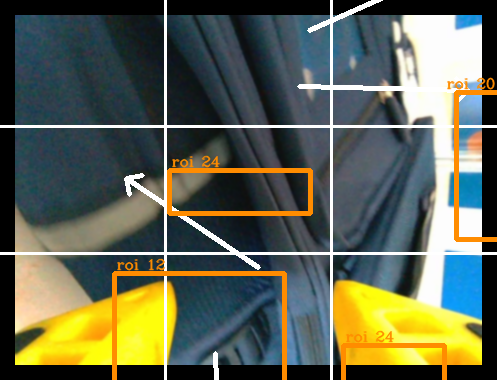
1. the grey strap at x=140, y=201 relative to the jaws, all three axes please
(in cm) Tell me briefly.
Looks like 4.6 cm to the left, 1.7 cm up and 3.3 cm forward.
